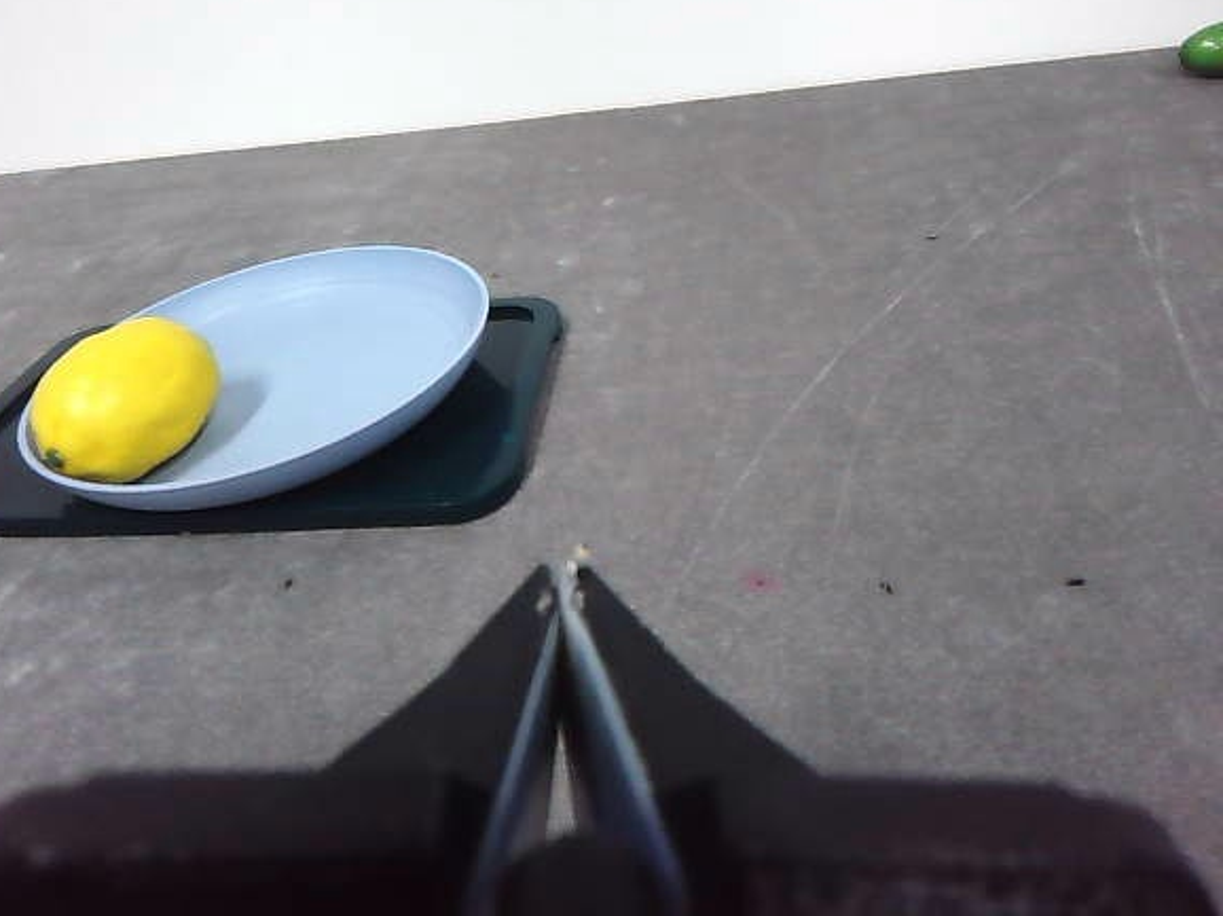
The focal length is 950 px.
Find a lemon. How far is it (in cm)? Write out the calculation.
Pixel: (130, 392)
Edge pixels: (84, 339), (162, 460)
Span in the image = sqrt((162 - 84)^2 + (460 - 339)^2) = 144 px
Actual span ≈ 5.6 cm
Depth = focal length * actual span / span in the image = 950 * 5.6 / 144 = 36.9 cm
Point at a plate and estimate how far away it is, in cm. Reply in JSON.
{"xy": [341, 345], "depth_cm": 44.6}
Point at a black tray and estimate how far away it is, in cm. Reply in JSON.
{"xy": [458, 466], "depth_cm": 36.7}
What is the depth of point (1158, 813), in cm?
22.1
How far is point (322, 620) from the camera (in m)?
0.317
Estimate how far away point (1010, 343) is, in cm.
39.0
